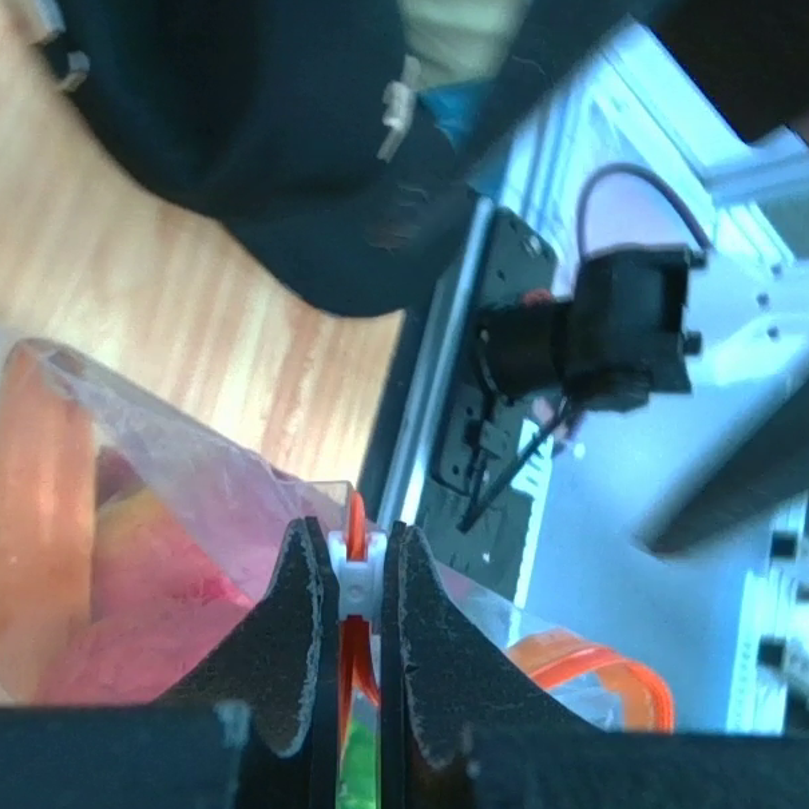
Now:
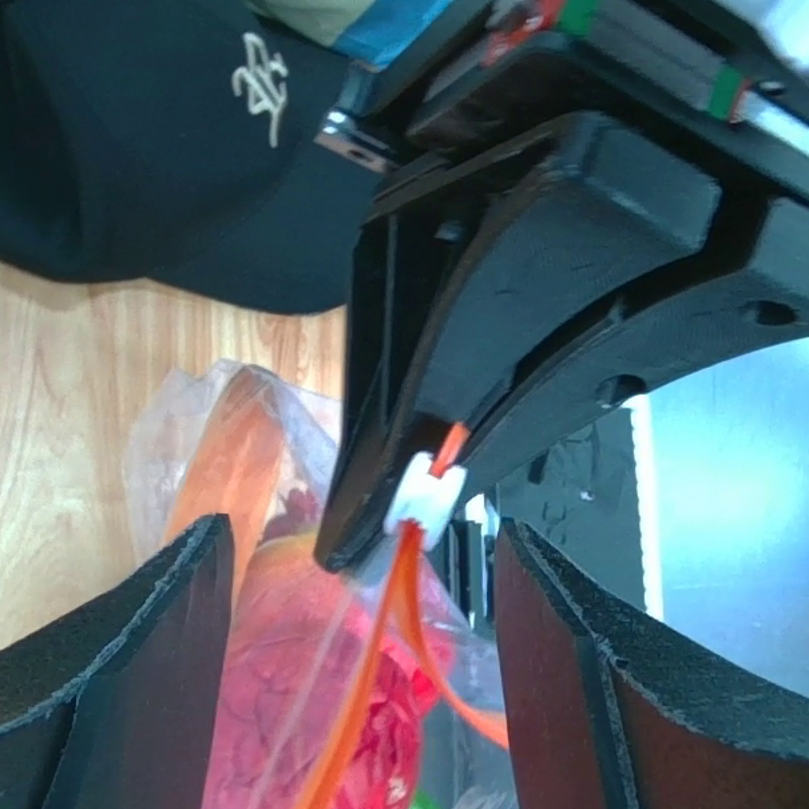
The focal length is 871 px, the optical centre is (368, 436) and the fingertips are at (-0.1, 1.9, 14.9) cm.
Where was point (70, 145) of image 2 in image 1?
[255, 79]
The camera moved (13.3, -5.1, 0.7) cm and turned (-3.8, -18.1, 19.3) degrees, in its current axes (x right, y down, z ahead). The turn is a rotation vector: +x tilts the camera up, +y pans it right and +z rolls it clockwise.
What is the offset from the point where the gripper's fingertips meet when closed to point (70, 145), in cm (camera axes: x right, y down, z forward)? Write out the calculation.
Same point in image 1: (255, 79)
Lens distortion: small
Without the rotation = (255, 79) rotated by (3.8, 18.1, -19.3) degrees = (403, 28)
Disparity in x = 403 - 70 = 333 px
Pixels from centre = 403 - 368 = 35 px
Depth = (focal length · move right - pixels from centre · move ahead) / disparity = (871 · 13.3 - 35 · 0.7) / 333 = (11584.3 - 24.5) / 333 = 11559.8 / 333 = 34.7 cm
Right of the camera = (x - centre x) · depth / focal length = (70 - 368) · 34.7 / 871 = -11.9 cm
Down from the camera = (y - centre y) · depth / focal length = (145 - 436) · 34.7 / 871 = -11.6 cm
Offset = (right, down, depth) - fingertips = (-11.9, -11.6, 34.7) - (-0.1, 1.9, 14.9) = (-11.8, -13.5, 19.8) cm
Between the fingers? no
